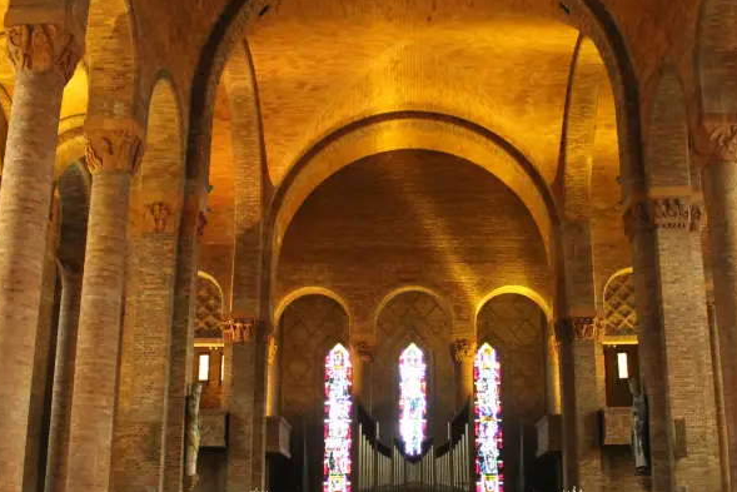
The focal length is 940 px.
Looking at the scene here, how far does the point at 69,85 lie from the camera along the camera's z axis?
67.7 ft

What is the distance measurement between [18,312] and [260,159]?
14249 mm

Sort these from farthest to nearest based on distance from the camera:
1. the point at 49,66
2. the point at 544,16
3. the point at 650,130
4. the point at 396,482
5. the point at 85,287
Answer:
1. the point at 396,482
2. the point at 544,16
3. the point at 650,130
4. the point at 85,287
5. the point at 49,66

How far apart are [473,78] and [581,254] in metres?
5.34

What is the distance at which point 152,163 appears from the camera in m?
16.7

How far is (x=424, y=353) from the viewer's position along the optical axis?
29.7 meters

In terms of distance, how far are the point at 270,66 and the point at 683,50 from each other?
11165mm

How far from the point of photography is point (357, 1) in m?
21.3

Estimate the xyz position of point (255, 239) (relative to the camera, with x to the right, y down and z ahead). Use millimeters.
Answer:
(-2855, -153, 24173)

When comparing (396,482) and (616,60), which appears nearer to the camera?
(616,60)

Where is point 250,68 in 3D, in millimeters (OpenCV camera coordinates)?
(-2770, -4190, 22627)

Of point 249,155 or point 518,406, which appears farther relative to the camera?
point 518,406

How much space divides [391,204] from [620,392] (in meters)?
8.93

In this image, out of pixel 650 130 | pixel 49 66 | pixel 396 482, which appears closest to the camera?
pixel 49 66

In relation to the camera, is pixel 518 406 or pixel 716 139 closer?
pixel 716 139

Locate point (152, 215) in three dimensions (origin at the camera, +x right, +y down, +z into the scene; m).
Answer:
(-3.68, -0.51, 16.29)

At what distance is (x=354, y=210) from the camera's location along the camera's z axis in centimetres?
2933

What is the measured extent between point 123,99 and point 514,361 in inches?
707

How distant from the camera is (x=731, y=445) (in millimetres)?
12931

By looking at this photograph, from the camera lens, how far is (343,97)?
2516 centimetres

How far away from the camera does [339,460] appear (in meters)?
28.7

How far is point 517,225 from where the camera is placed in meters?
29.0

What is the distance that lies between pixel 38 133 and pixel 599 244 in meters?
18.1
